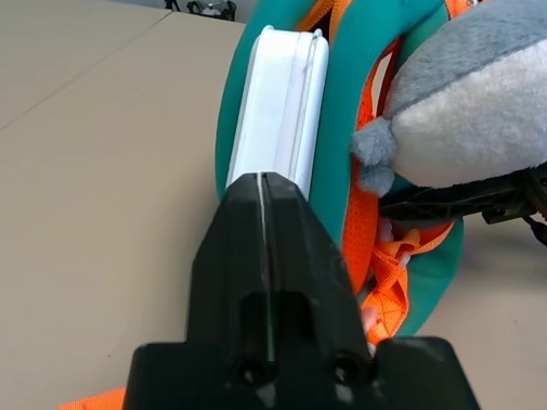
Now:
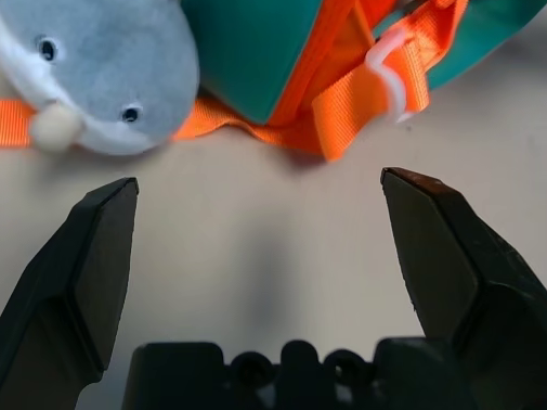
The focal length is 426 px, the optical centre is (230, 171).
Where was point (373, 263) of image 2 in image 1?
out of view
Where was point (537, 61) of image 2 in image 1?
[488, 248]
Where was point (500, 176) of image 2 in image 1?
[479, 366]
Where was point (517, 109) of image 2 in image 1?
[480, 298]
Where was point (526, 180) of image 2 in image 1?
[503, 365]
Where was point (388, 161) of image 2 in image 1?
hidden
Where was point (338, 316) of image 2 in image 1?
out of view
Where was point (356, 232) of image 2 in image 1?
out of view
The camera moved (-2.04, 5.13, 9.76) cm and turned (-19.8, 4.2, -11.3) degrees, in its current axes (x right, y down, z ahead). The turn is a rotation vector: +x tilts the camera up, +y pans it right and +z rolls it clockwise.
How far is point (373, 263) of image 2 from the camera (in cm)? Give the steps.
In image 1: out of view, so can't triangulate
Depth ≈ 18.9 cm
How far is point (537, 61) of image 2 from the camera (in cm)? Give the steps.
In image 1: (488, 248)
Lens distortion: small
Corrected for the turn = (488, 248) rotated by (19.8, -4.2, 11.3) degrees = (438, 144)
Shift in x = 438 - 537 = -99 px
Pixels from centre = 438 - 230 = 208 px
Depth = (focal length · move right - pixels from centre · move ahead) / shift = (426 · (-2.04) - 208 · 9.76) / (-99) = (-869.04 - 2030.08) / (-99) = -2899.12 / (-99) = 29.3 cm
